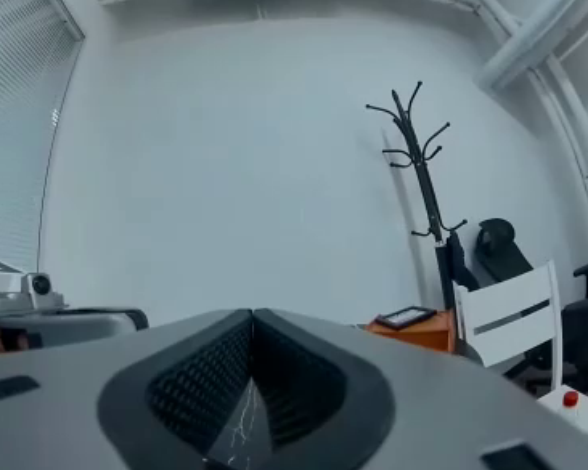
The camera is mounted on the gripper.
Estimate depth: the spot at x=211, y=193.

Roughly 1.093 m from the viewpoint.

I want to know how far the coat stand @ x=424, y=170 is from the camera.

Roughly 1.048 m.

Depth of the spot at x=294, y=303 from the viewer?

Maybe 1.099 m.

Which is closer to the camera if you compare the spot at x=183, y=201 and the spot at x=294, y=64?

The spot at x=183, y=201, by the look of it.

How far does the spot at x=339, y=262 lie from the point of view of this shot?

Somewhere near 1.150 m.

From where this photo was taken, how far away is the spot at x=254, y=198?

Somewhere near 1.124 m.

